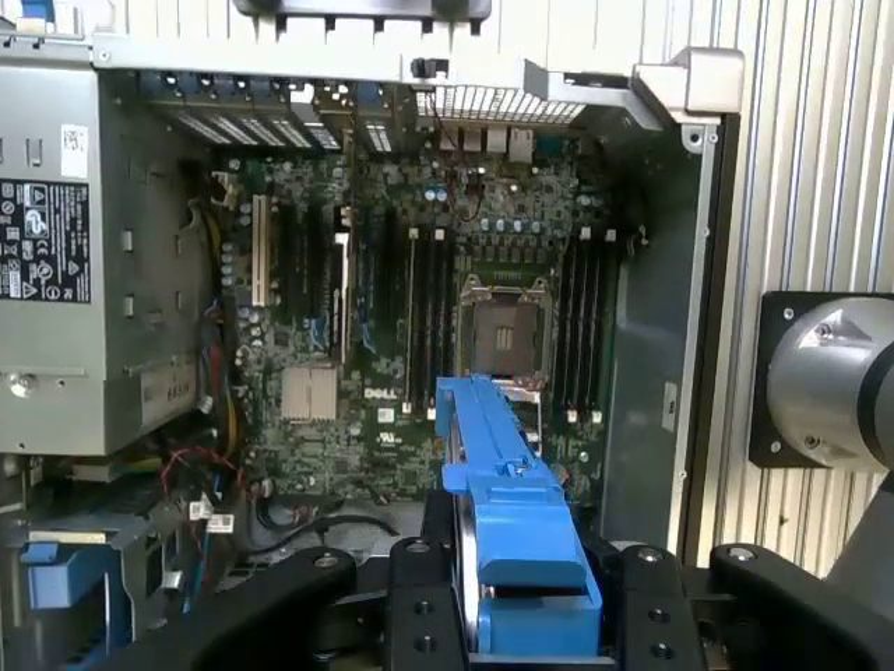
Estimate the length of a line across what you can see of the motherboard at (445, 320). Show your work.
Real size ≈ 31.1 cm
Opposite edges: (234, 319), (612, 321)
Apparent size = √((612 − 234)² + (321 − 319)²) = 378 px
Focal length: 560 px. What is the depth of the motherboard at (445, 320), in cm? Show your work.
Depth = focal length × real size ÷ apparent size = 560 × 31.1 ÷ 378 = 46.1 cm
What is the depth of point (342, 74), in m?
0.290
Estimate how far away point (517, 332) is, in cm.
45.9
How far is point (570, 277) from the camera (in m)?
0.457
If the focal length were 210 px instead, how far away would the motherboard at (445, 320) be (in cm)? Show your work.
Depth = focal length × real size ÷ apparent size = 210 × 31.1 ÷ 378 = 17.3 cm
